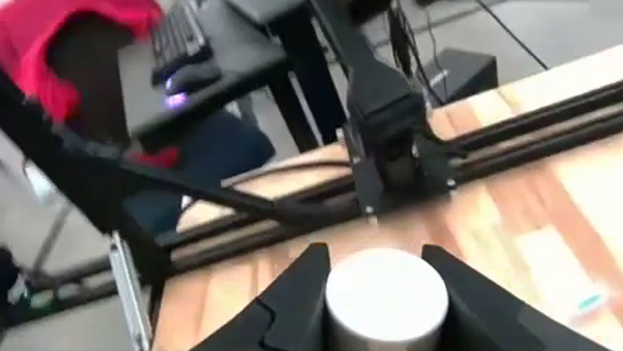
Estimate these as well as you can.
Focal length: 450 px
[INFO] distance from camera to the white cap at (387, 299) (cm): 8.1
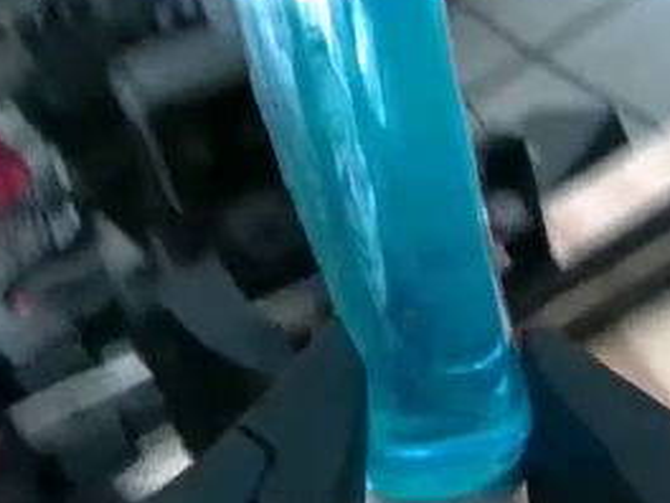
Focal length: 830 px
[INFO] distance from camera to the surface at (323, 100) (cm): 8.4
